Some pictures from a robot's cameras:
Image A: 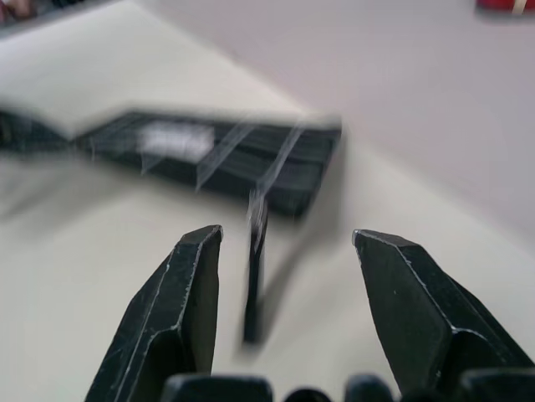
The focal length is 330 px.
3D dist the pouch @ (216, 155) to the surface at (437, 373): 175 mm
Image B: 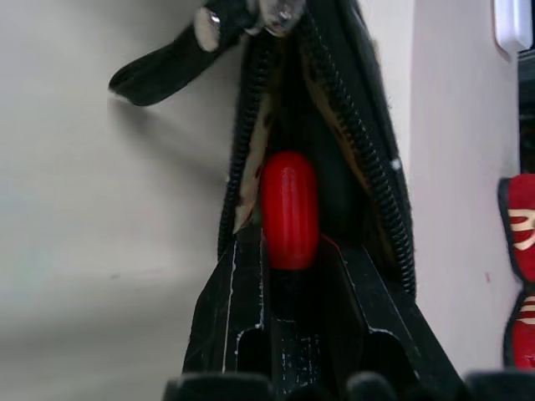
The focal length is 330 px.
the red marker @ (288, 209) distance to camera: 86 mm
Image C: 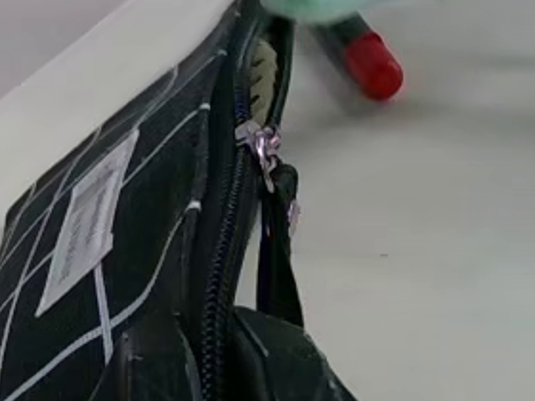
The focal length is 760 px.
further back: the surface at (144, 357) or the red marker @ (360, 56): the red marker @ (360, 56)
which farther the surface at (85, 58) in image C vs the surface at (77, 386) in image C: the surface at (85, 58) in image C
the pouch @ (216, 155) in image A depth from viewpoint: 213 mm
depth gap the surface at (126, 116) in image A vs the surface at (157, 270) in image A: 225 mm
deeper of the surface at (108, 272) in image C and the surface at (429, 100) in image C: the surface at (429, 100) in image C
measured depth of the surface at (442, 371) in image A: 62 mm
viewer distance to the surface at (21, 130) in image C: 345 mm
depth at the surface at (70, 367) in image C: 130 mm
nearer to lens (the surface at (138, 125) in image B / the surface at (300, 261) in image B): the surface at (300, 261) in image B
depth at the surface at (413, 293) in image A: 68 mm
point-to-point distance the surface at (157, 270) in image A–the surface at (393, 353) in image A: 57 mm
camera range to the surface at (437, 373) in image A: 62 mm
